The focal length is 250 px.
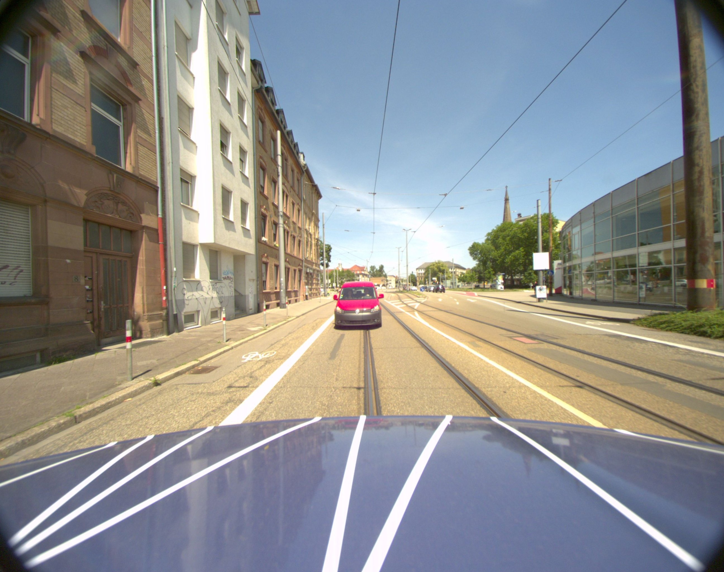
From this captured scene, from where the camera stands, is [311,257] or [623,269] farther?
[311,257]

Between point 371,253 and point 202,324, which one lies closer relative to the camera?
point 202,324

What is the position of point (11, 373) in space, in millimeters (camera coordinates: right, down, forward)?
(-6636, 1591, 4791)

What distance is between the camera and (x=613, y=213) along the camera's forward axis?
52.8 feet

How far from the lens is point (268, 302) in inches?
693

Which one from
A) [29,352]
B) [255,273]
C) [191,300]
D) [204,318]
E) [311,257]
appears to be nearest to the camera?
[29,352]

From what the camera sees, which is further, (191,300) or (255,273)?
(255,273)

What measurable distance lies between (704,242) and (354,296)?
1522 cm

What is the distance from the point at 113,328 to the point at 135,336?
1.99 ft

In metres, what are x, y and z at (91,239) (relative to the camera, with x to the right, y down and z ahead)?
(-7.04, -1.27, 6.58)

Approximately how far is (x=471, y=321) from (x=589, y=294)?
17.5 meters

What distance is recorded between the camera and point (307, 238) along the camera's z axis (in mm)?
30285

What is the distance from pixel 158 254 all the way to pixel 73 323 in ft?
9.93

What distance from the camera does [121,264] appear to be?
7.40 metres

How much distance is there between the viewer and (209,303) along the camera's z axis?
1094cm

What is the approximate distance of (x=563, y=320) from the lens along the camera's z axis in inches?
443

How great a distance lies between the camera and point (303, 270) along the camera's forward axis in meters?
28.1

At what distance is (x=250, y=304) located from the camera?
15.3m

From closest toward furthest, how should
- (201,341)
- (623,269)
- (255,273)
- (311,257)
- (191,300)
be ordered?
(201,341)
(191,300)
(255,273)
(623,269)
(311,257)

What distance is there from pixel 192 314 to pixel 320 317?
6243mm

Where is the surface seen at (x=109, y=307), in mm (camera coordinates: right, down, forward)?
(-7047, 511, 7049)

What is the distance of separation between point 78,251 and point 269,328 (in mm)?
6112

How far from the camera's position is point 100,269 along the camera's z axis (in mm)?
6875
